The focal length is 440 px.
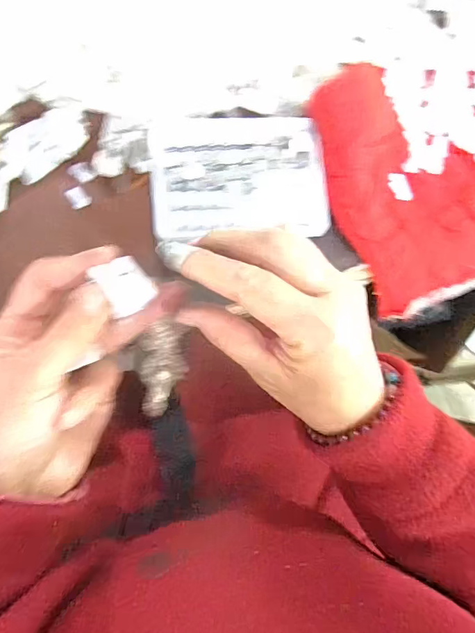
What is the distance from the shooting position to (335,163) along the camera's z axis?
35.3cm

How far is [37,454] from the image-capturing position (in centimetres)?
22.0

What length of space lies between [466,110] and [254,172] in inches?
8.08

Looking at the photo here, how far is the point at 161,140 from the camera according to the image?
0.344 m

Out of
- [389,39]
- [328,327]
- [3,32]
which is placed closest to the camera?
[328,327]

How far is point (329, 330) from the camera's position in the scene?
19.7 centimetres

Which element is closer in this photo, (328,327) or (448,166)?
(328,327)

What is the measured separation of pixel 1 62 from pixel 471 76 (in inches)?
15.29

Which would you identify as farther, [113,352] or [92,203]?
[92,203]

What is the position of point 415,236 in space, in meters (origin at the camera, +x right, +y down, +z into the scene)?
(0.150, -0.068, 0.373)

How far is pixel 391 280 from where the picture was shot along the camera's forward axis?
378 millimetres

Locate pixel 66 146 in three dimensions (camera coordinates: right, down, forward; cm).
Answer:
(-13.6, -13.5, 35.1)

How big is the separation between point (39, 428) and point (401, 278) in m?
0.300

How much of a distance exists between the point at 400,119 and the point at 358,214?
99 millimetres

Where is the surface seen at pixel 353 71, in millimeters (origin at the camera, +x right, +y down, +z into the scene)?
(91, -193, 348)

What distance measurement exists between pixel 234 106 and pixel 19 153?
17.5 cm

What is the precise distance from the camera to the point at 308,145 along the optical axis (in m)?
0.354

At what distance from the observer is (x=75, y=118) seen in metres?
0.355

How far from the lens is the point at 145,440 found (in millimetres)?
377

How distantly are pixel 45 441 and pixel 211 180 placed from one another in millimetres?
221

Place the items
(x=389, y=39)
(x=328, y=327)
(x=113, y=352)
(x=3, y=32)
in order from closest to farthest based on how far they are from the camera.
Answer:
(x=328, y=327)
(x=113, y=352)
(x=3, y=32)
(x=389, y=39)

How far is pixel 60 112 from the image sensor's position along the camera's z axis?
353 mm

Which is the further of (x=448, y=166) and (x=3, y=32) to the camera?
(x=448, y=166)
